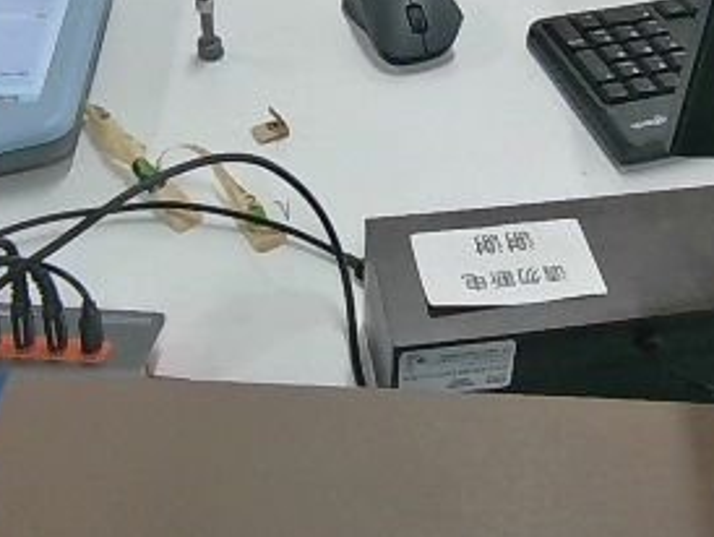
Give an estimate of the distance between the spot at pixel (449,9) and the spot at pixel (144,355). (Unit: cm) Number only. 33.0
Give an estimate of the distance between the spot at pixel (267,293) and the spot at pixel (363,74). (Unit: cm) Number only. 19.5
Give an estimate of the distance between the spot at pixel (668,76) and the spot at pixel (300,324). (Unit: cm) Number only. 28.7
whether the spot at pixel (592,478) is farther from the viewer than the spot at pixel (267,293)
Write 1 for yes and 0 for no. 0
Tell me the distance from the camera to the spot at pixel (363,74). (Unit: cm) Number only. 75.3
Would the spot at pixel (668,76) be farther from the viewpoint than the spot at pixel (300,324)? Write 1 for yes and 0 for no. 1
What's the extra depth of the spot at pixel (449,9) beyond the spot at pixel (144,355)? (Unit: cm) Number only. 20.7
